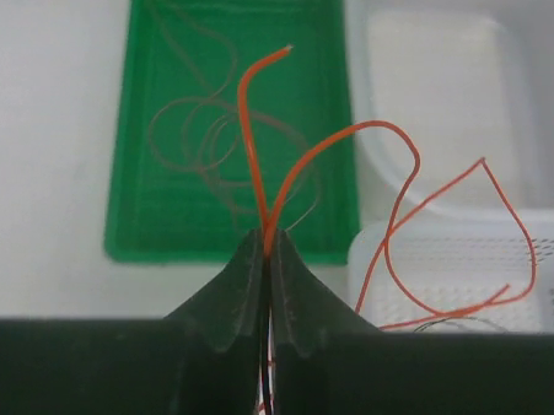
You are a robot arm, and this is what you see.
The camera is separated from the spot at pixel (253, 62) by 59.7cm.
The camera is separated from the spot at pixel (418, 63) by 60.8cm.
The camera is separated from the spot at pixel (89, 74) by 57.9cm.
